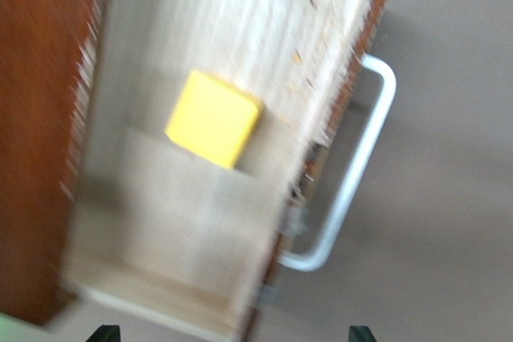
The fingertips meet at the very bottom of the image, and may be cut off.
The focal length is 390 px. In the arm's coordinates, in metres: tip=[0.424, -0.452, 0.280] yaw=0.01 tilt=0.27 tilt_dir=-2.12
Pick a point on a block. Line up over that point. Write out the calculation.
Block: at (212, 119)
Where the gripper would land: (275, 207)
Offset right in the picture ≈ -0.038 m
Offset up in the picture ≈ 0.077 m
Picture right, in the arm's axes = (cos(yaw), sin(yaw)) = (cos(0.01), sin(0.01)) = (1.000, 0.010)
Picture up, in the arm's axes = (-sin(yaw), cos(yaw)) = (-0.010, 1.000)
Move = offset right × picture right + offset up × picture up = -0.038 × (1.000, 0.010) + 0.077 × (-0.010, 1.000) = (-0.039, 0.077) m
Target = tip + move = (0.424, -0.452) + (-0.039, 0.077) = (0.385, -0.375) m
Distance to move = √((-0.039)² + 0.077²) = 0.086 m
Already lined up (within 0.02 m)? 0.086 ≥ 0.02, so no
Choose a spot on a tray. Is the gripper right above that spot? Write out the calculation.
Tray: at (187, 237)
Where the gripper would land: (275, 207)
Offset right in the picture ≈ -0.079 m
Offset up in the picture ≈ -0.032 m
Picture right, in the arm's axes = (cos(yaw), sin(yaw)) = (cos(0.01), sin(0.01)) = (1.000, 0.010)
Picture up, in the arm's axes = (-sin(yaw), cos(yaw)) = (-0.010, 1.000)
Move = offset right × picture right + offset up × picture up = -0.079 × (1.000, 0.010) + (-0.032) × (-0.010, 1.000) = (-0.079, -0.033) m
Target = tip + move = (0.424, -0.452) + (-0.079, -0.033) = (0.345, -0.485) m
Distance to move = √((-0.079)² + (-0.033)²) = 0.086 m
Lined up (within 0.02 m)? 0.086 ≥ 0.02, so no
